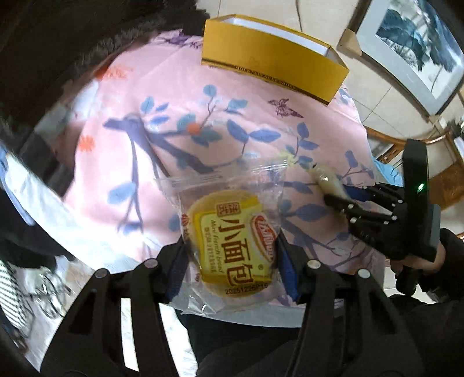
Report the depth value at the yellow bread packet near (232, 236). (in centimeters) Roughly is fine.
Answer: 10 centimeters
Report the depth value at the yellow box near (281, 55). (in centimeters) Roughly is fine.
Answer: 29 centimeters
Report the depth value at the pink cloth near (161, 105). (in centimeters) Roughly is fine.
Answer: 28 centimeters
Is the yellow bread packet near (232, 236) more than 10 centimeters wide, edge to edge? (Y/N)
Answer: N
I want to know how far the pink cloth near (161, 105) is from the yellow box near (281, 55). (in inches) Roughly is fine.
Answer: 10 inches
